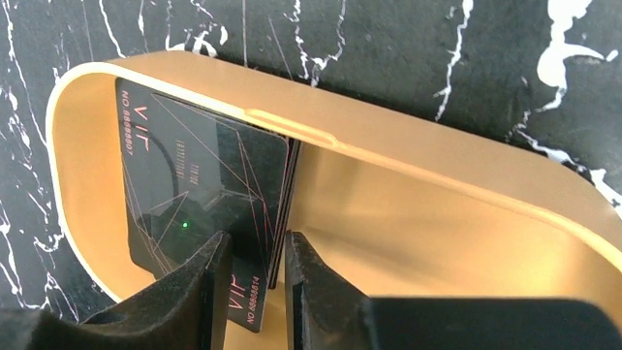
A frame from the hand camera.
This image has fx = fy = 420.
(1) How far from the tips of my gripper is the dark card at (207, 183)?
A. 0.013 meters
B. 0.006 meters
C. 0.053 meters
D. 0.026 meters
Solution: D.
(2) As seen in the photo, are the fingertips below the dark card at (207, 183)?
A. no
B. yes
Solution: B.
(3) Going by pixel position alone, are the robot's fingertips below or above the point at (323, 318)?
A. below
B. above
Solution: B.
